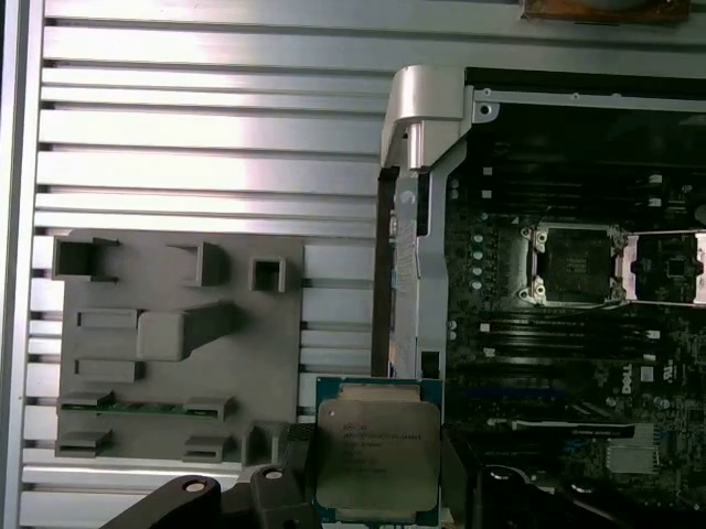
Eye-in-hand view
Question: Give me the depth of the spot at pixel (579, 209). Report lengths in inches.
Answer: Roughly 15.3 inches

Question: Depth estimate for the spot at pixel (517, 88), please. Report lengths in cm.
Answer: Roughly 24.1 centimetres

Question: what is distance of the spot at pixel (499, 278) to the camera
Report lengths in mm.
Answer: Roughly 388 millimetres

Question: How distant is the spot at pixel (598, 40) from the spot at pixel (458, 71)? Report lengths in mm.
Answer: Roughly 275 millimetres

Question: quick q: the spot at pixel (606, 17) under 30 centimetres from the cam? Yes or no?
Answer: No

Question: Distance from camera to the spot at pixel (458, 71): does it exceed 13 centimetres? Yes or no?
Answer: Yes

